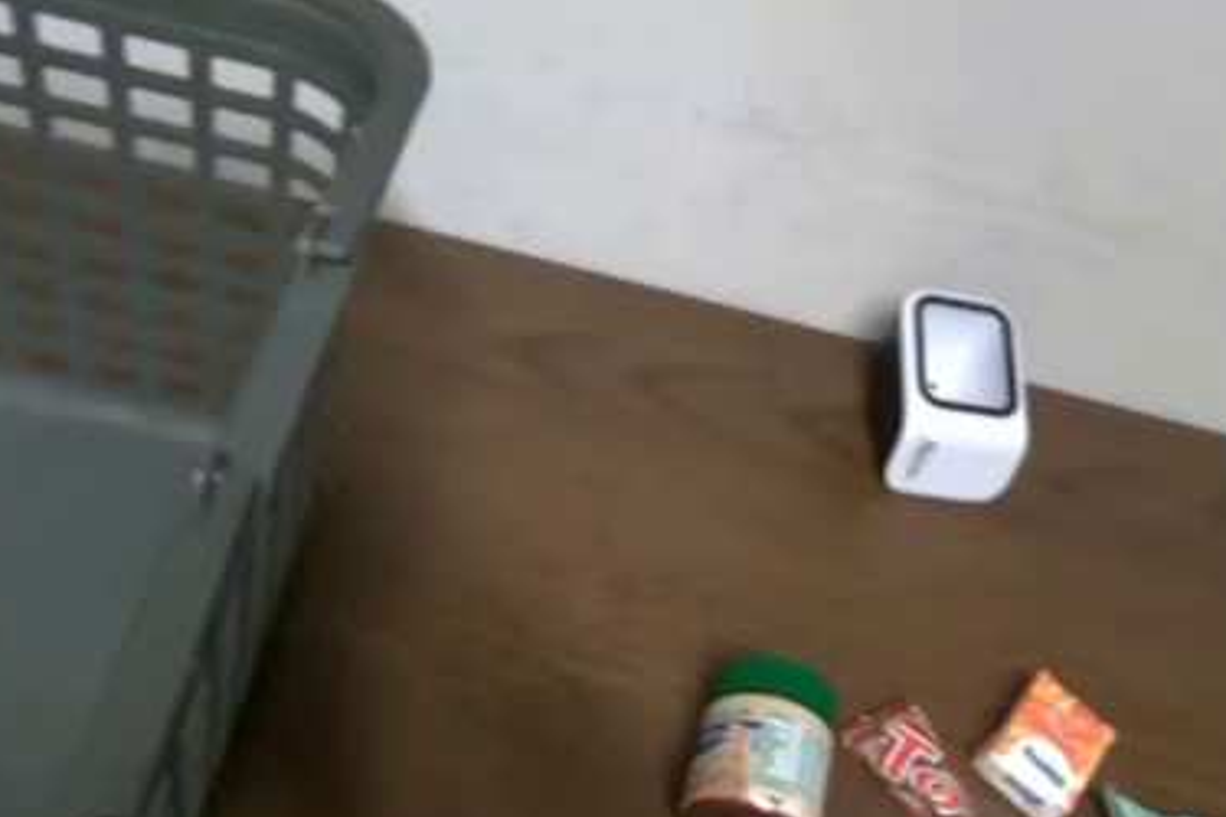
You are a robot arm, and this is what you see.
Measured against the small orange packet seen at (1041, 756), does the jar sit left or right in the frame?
Left
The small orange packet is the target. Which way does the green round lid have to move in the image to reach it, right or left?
Right
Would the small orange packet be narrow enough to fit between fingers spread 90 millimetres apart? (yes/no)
Yes
